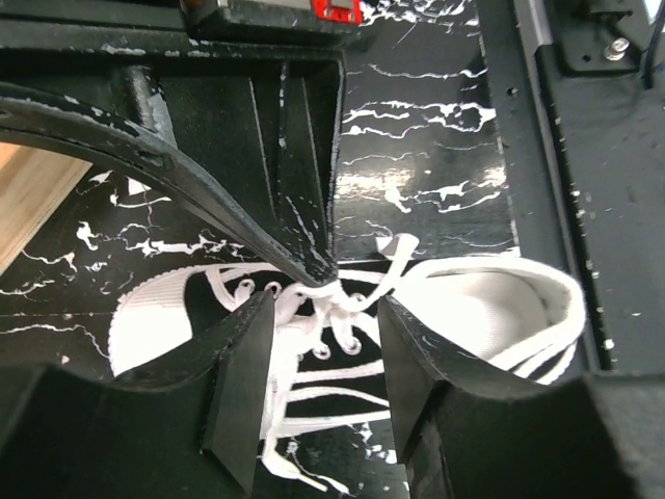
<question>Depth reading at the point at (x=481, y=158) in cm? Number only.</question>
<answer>28.3</answer>
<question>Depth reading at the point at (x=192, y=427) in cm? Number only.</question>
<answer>6.5</answer>
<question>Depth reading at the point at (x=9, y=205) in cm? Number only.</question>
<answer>24.5</answer>
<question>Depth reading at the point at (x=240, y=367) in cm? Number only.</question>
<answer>9.7</answer>
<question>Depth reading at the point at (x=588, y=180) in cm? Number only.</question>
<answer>27.5</answer>
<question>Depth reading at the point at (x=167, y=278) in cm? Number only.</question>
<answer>22.1</answer>
